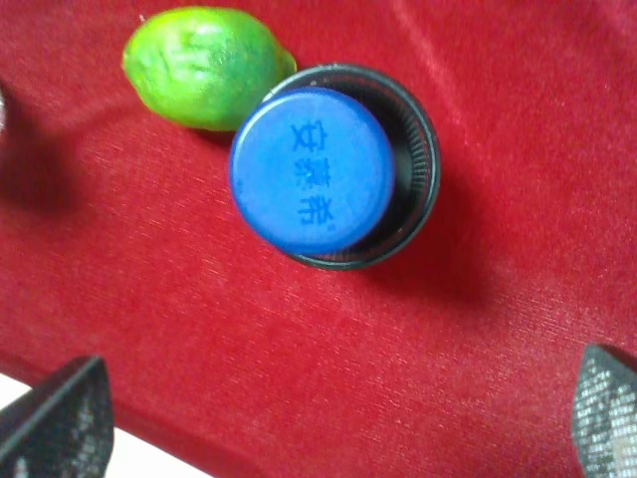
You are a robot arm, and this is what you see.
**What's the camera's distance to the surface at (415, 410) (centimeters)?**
37.3 centimeters.

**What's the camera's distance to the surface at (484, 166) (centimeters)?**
35.5 centimeters.

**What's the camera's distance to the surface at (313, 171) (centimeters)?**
17.7 centimeters.

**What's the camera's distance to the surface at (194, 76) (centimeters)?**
29.8 centimeters.

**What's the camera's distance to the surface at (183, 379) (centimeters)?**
38.1 centimeters.

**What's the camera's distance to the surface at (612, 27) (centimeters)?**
34.2 centimeters.

